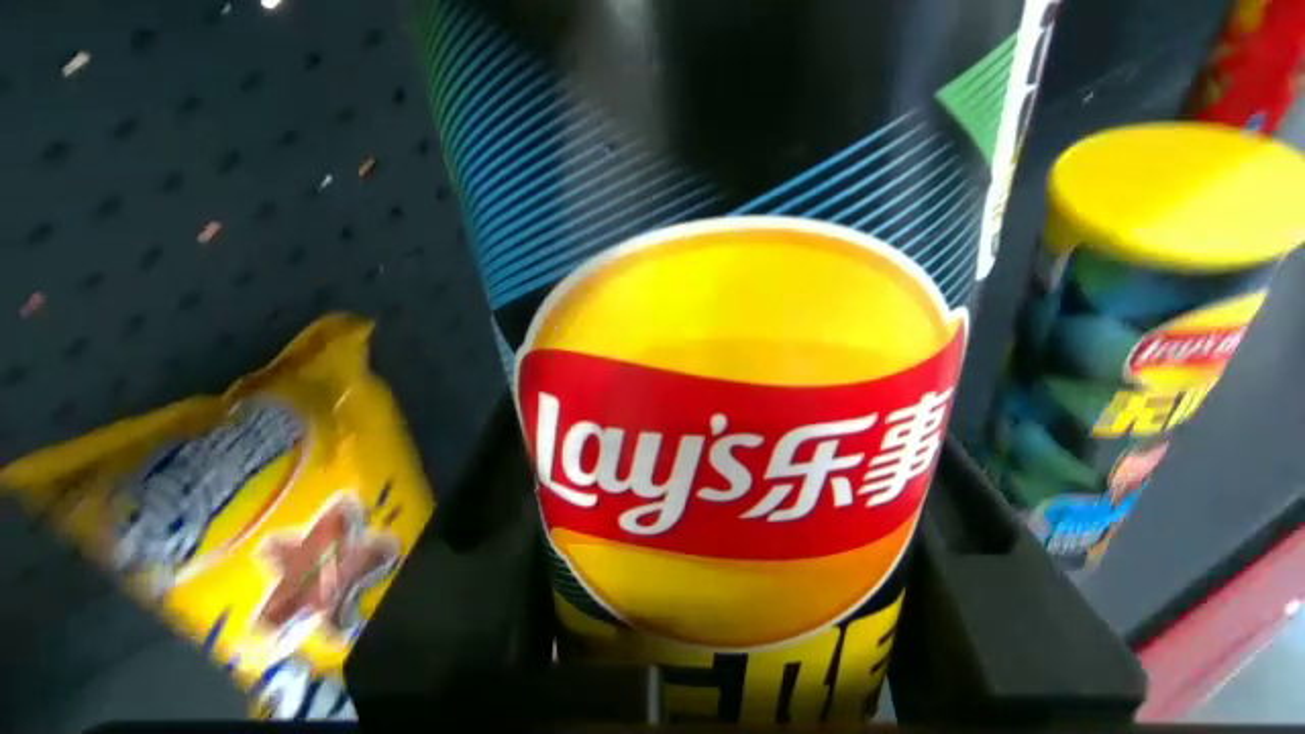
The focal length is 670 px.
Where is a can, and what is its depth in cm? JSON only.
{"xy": [1175, 217], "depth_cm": 20.4}
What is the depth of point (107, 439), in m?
0.33
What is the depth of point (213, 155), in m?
0.29
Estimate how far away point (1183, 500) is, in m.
0.35
